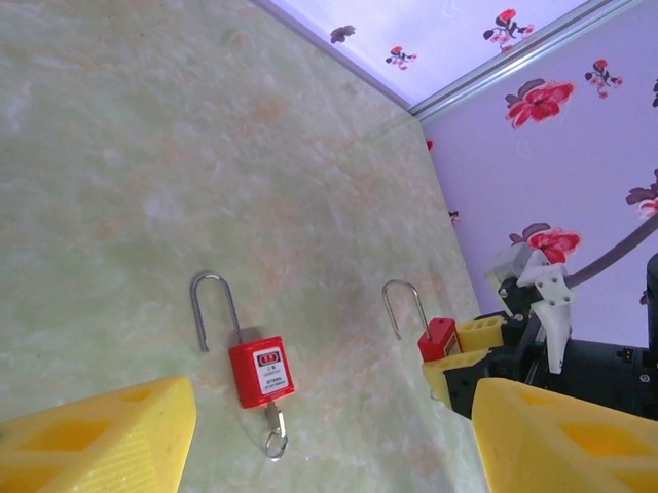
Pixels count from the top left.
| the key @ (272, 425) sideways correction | Left: 1.8 inches. |
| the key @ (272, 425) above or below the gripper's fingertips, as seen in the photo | Below. |
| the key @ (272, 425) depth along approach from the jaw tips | 5.1 inches. |
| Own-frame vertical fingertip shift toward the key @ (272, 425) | Down. |
